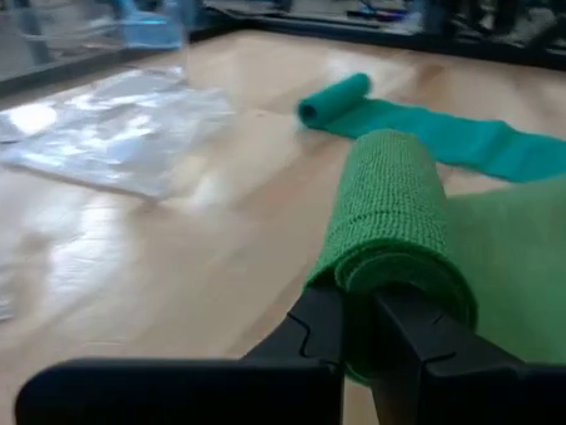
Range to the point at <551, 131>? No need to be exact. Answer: 38 cm
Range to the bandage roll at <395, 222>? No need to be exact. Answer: 9 cm
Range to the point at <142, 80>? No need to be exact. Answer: 52 cm
